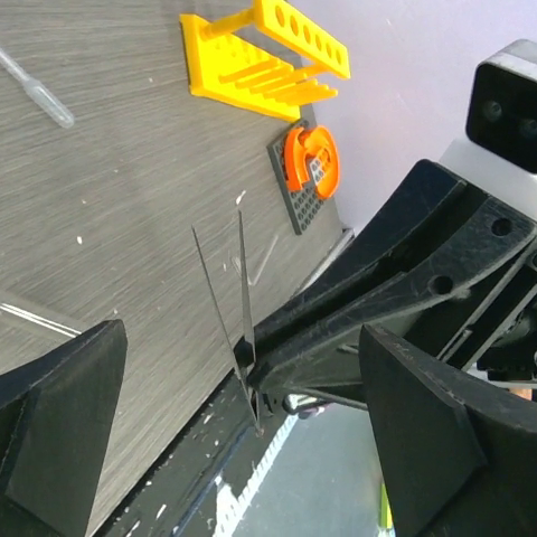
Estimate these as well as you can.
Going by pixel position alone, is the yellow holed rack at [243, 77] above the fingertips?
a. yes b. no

a

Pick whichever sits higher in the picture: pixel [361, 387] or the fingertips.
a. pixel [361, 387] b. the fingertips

b

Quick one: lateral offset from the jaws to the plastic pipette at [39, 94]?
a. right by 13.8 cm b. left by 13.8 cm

b

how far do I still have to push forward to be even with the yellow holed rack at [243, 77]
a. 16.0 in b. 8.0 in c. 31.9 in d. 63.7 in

a

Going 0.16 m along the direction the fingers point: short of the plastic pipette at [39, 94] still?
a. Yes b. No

a

